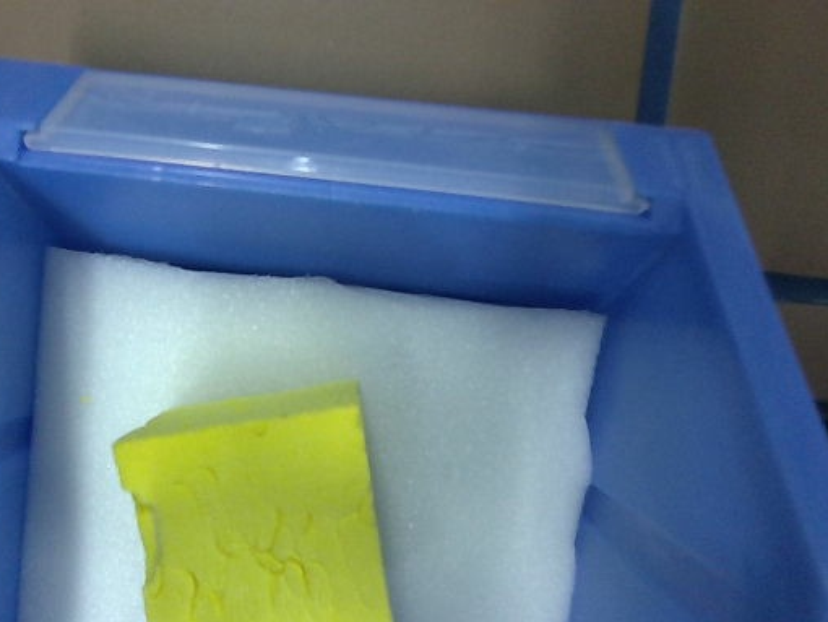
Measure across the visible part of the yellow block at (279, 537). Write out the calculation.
Actual size ≈ 5.7 cm
Opposite edges: (145, 559), (376, 523)
Apparent size = √((376 − 145)² + (559 − 523)²) = 234 px
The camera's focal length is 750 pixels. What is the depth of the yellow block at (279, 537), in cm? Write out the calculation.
Distance = focal length × actual size / apparent size = 750 × 5.7 / 234 = 18.3 cm
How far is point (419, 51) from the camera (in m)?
0.244
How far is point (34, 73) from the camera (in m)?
0.202
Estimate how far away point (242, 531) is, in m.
0.184
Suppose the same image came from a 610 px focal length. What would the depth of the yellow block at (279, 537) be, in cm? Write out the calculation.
Distance = focal length × actual size / apparent size = 610 × 5.7 / 234 = 14.9 cm
